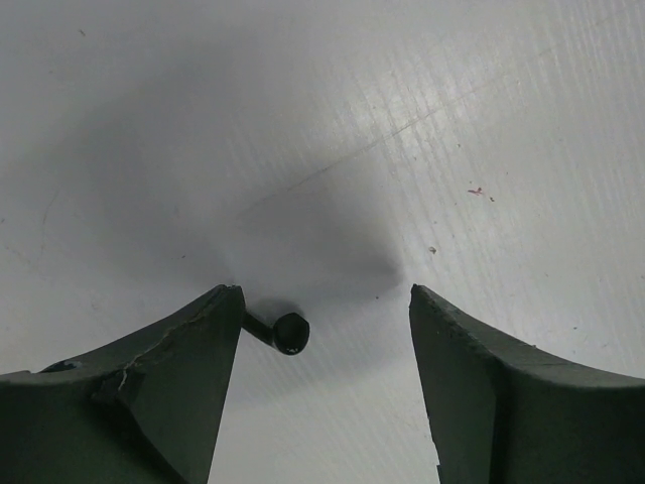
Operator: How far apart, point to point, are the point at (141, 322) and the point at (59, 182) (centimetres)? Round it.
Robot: 6 cm
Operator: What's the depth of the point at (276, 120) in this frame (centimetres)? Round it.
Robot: 13 cm
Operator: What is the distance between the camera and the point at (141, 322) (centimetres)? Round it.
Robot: 16 cm
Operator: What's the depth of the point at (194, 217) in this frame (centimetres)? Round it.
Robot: 14 cm
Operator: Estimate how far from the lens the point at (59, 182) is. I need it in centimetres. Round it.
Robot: 13 cm
